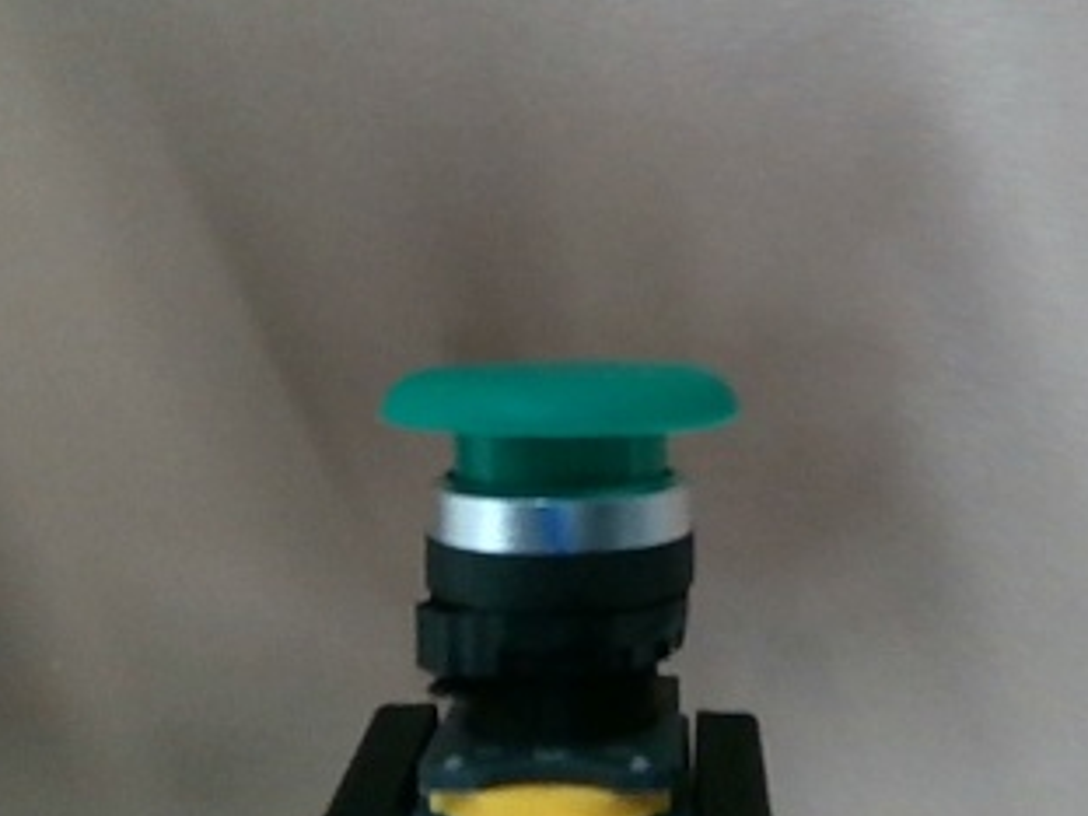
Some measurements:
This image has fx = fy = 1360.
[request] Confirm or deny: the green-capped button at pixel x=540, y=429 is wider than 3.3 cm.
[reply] No
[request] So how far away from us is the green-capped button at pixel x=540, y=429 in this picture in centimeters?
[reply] Roughly 13.3 cm.
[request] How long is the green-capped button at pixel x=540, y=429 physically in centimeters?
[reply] It measures roughly 2.9 cm.
